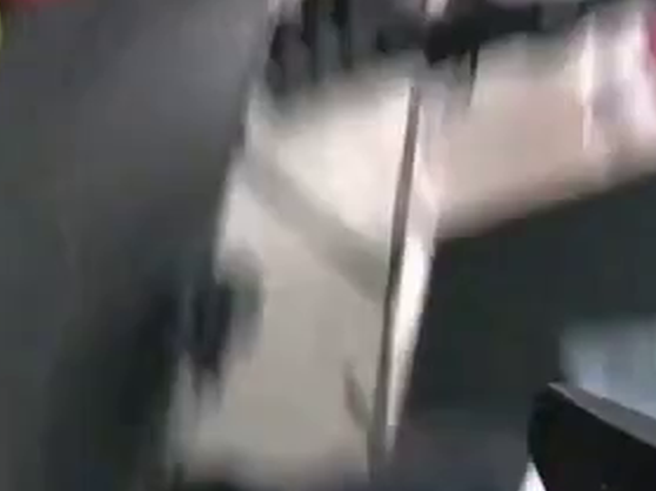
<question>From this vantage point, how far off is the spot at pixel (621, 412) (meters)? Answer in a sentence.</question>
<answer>The depth is 0.10 meters.</answer>
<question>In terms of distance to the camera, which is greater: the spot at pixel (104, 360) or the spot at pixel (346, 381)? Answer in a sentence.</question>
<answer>The spot at pixel (346, 381) is farther.</answer>
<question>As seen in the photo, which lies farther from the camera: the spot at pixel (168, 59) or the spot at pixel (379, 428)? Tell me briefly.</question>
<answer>The spot at pixel (379, 428), by depth.</answer>
